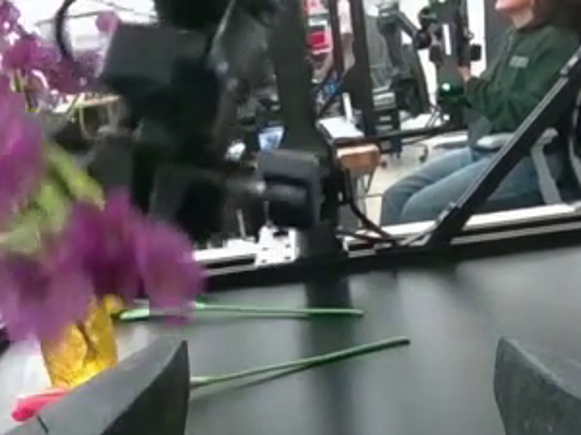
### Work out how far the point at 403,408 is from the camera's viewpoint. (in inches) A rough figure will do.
18 inches from the camera.

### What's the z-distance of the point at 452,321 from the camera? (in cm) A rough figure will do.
I'd say 58 centimeters.

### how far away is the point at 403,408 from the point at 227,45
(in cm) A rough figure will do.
roughly 28 centimeters

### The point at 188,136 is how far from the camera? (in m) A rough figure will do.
It's 0.35 meters away.

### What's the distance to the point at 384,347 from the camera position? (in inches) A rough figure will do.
It's roughly 22 inches from the lens.

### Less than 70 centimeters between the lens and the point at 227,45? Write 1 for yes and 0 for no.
1

